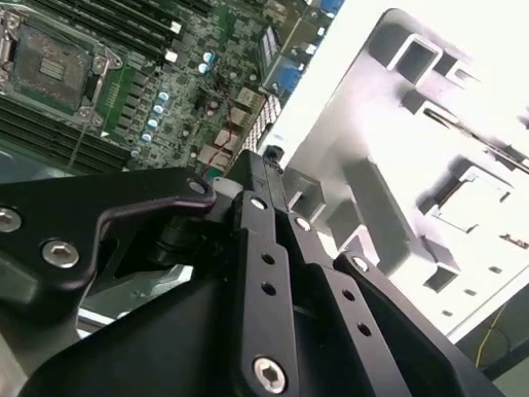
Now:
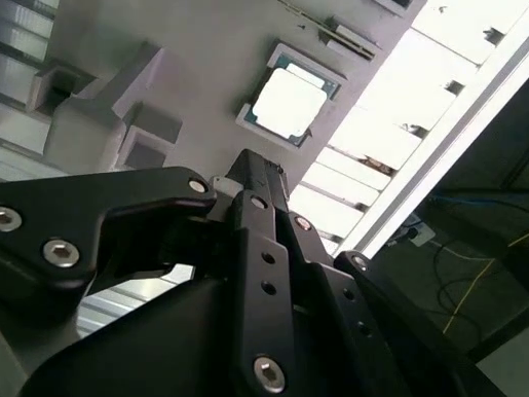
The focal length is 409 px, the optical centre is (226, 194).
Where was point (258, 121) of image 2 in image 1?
[441, 216]
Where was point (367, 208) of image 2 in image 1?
[501, 271]
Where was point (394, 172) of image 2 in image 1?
[528, 246]
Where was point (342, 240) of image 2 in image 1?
[477, 293]
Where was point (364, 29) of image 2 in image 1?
out of view
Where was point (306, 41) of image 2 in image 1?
[489, 163]
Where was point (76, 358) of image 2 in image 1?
on the gripper
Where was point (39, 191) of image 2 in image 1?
on the gripper
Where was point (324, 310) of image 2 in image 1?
on the gripper
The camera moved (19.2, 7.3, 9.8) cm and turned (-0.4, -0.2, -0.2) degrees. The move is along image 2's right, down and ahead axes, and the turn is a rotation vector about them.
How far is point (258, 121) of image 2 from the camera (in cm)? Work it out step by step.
In image 1: (441, 216)
Lens distortion: small
With the camera's turn undone = (441, 216) rotated by (0.4, 0.2, 0.2) degrees = (443, 214)
Parallax in x = 443 - 258 = 185 px
Pixels from centre = 443 - 226 = 217 px
Depth = (focal length * move right - pixels from centre * move ahead) / parallax = (409 * 19.2 - 217 * 9.8) / 185 = (7852.8 - 2126.6) / 185 = 5726.2 / 185 = 31.0 cm
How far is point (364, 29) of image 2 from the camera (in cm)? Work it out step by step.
In image 1: out of view, so can't triangulate
Estimated depth ≈ 27.5 cm
